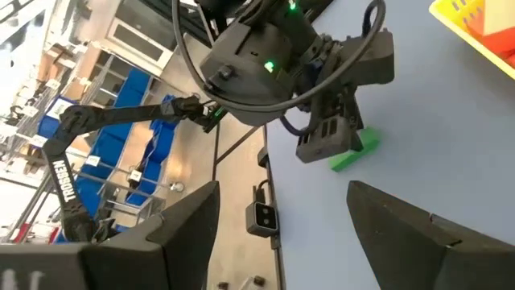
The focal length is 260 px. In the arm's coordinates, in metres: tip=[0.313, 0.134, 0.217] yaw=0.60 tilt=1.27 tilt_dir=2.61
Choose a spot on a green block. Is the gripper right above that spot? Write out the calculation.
Green block: pixel (368, 138)
Going straight down, the gripper lands at: (491, 272)
Error right in the picture ≈ -0.048 m
Error up in the picture ≈ 0.169 m
Picture right, in the arm's axes = (cos(yaw), sin(yaw)) = (cos(0.60), sin(0.60)) = (0.825, 0.565)
Picture up, in the arm's axes = (-sin(yaw), cos(yaw)) = (-0.565, 0.825)
Move = error right × picture right + error up × picture up = -0.048 × (0.825, 0.565) + 0.169 × (-0.565, 0.825) = (-0.135, 0.112) m
New position = tip + move = (0.313, 0.134) + (-0.135, 0.112) = (0.178, 0.246) m
Length of the move = √((-0.135)² + 0.112²) = 0.175 m
Lined up (within 0.02 m)? 0.175 ≥ 0.02, so no
